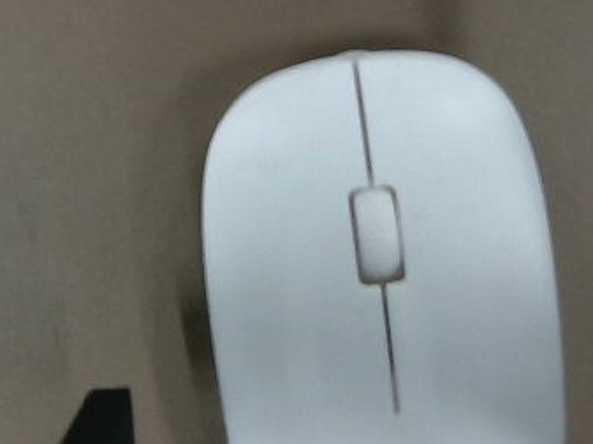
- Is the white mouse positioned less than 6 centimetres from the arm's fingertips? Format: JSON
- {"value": true}
